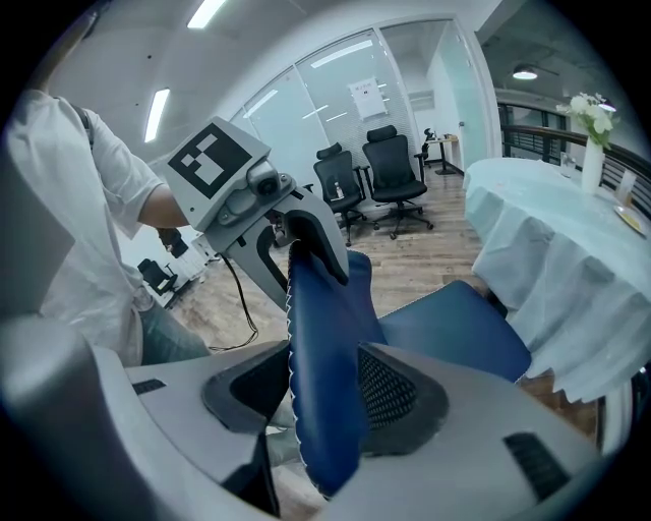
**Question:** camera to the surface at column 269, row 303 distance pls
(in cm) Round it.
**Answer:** Maybe 146 cm.

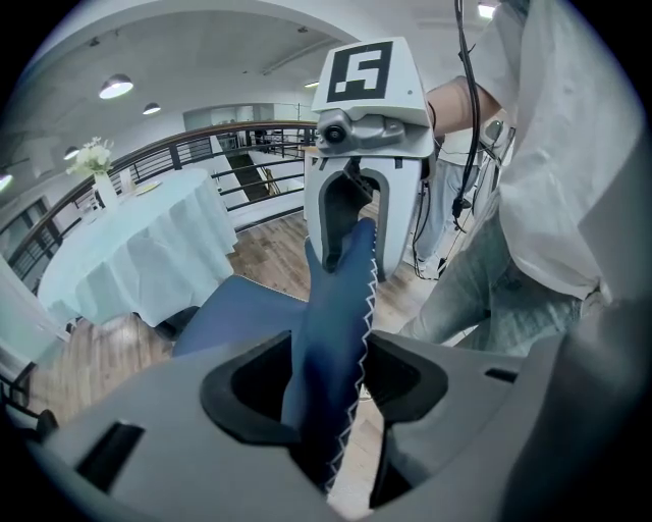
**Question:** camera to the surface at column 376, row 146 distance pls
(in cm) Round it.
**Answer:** Maybe 11 cm.

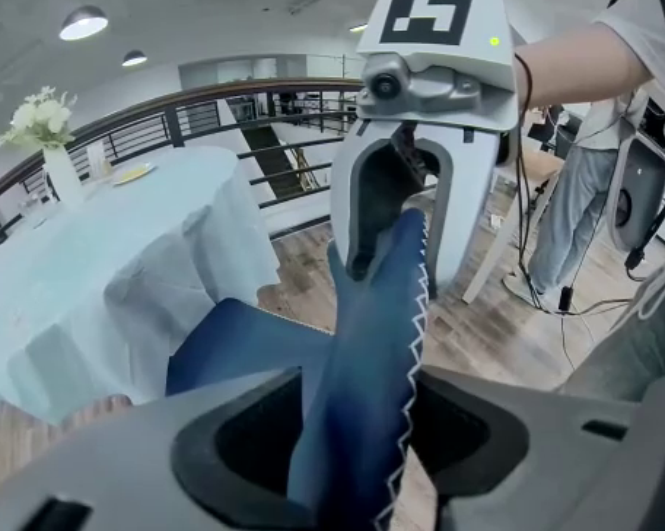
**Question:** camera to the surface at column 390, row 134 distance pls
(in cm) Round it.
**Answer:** Maybe 13 cm.

